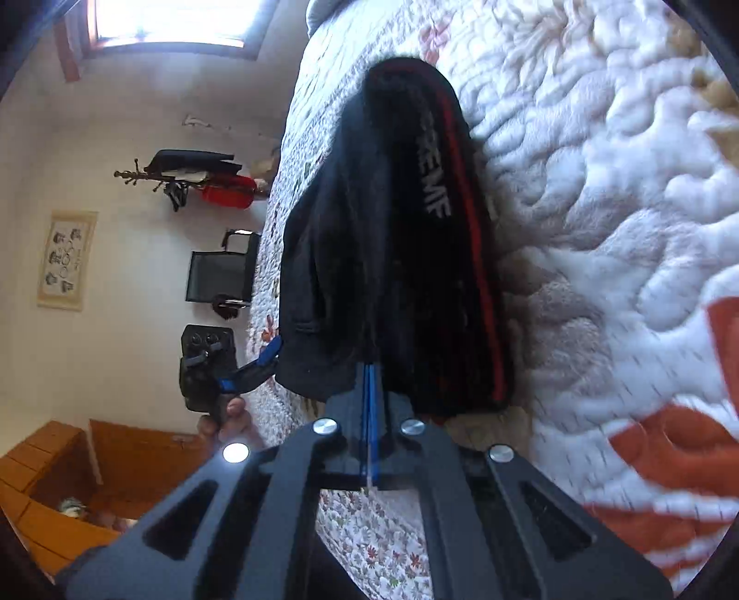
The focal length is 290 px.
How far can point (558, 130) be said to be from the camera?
81mm

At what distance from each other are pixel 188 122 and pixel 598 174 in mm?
2963

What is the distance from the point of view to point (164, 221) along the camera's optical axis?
1.883m

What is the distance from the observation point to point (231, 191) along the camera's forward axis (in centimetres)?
200.2

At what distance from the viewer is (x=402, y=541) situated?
14.7 centimetres

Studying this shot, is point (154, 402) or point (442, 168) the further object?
point (154, 402)

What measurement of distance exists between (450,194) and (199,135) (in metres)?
2.849

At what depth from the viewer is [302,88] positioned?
0.809m

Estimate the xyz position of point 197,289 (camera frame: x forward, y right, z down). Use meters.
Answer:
(2.041, -1.443, -0.105)

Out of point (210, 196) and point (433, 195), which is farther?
point (210, 196)

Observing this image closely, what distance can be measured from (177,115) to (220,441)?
114.06 inches

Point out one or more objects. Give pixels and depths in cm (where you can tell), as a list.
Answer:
- black chair (221, 277): 212.2 cm
- wooden cabinet (70, 484)
- pants (397, 240): 10.7 cm
- coat rack (193, 179): 171.3 cm

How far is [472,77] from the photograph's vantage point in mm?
127

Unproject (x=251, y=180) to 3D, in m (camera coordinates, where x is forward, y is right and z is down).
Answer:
(2.043, -0.997, -1.007)

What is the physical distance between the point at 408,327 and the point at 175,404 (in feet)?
8.771

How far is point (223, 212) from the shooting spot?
2159 millimetres

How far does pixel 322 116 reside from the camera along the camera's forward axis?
1.655ft
